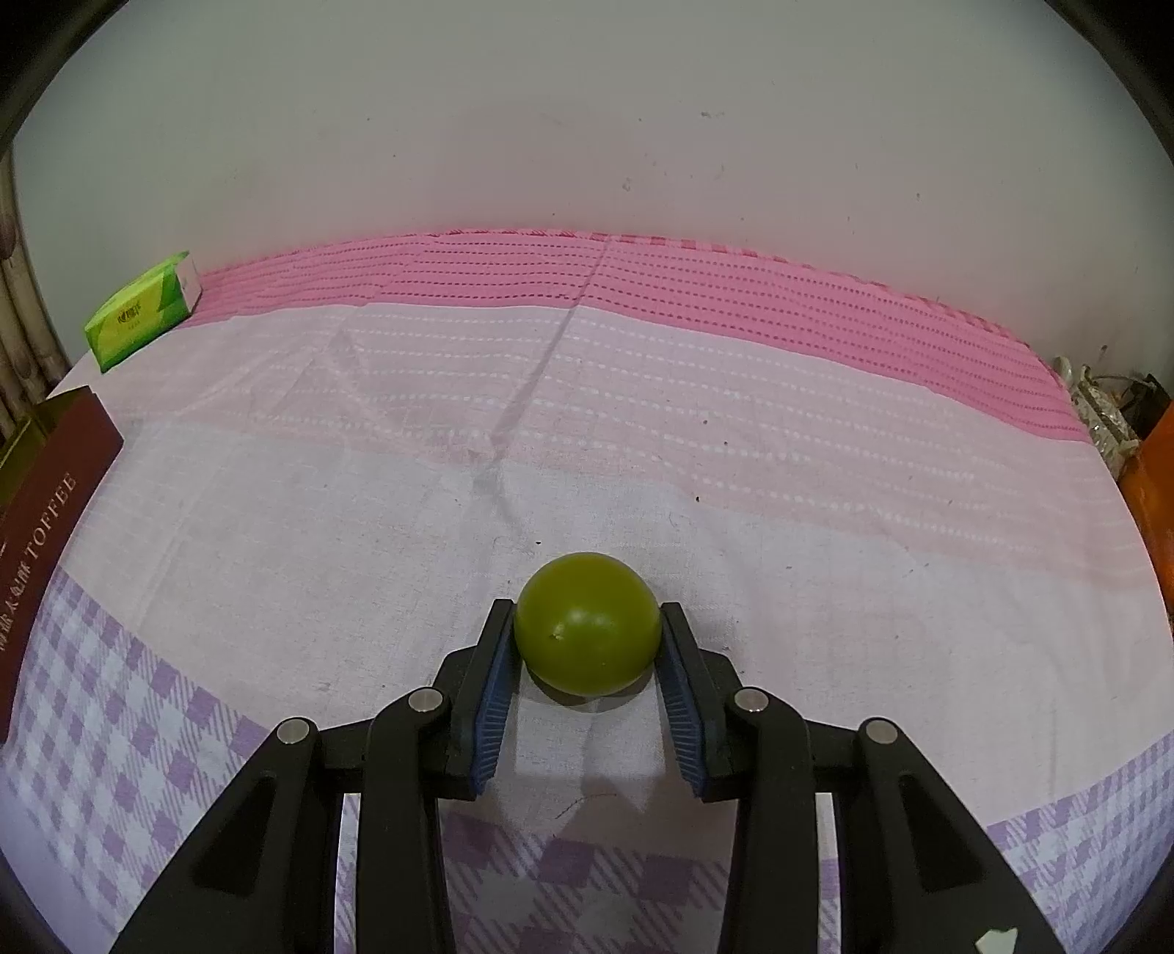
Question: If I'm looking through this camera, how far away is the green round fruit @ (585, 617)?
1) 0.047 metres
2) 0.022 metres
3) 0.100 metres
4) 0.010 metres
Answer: 3)

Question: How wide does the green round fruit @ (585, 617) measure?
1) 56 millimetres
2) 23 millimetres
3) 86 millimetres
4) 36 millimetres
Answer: 4)

